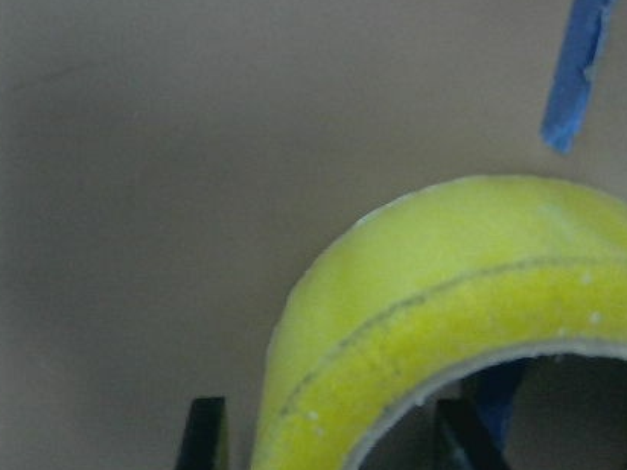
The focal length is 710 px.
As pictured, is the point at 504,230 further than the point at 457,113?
No

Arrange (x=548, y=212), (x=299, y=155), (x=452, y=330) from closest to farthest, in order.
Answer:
(x=452, y=330) → (x=548, y=212) → (x=299, y=155)

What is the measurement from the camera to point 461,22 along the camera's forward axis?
0.148m

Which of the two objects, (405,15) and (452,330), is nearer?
(452,330)

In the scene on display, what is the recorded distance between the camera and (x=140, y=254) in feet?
0.543

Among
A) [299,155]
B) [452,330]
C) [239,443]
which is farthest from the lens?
[239,443]

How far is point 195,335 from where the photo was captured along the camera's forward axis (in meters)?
0.172

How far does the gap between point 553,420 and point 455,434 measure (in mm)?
46

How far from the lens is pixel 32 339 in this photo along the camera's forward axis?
173 millimetres

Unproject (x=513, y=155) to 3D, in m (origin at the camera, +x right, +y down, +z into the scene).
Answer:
(0.044, -0.018, 0.158)

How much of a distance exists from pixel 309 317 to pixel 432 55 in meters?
0.061

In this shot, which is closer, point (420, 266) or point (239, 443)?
point (420, 266)

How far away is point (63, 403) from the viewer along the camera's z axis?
0.586ft

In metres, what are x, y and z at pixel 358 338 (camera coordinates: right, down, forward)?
(0.007, 0.017, 0.118)

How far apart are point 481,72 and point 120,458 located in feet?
0.427

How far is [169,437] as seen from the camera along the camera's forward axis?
182mm

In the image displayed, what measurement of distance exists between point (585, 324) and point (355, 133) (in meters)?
0.064

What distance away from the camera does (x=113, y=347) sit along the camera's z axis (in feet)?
0.569

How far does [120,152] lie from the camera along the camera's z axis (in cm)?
15.7

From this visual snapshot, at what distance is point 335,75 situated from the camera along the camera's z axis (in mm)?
152

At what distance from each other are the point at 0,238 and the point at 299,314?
7.4 centimetres

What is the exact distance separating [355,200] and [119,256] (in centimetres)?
5.7

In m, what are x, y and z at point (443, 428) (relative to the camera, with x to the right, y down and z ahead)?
(0.027, 0.040, 0.151)
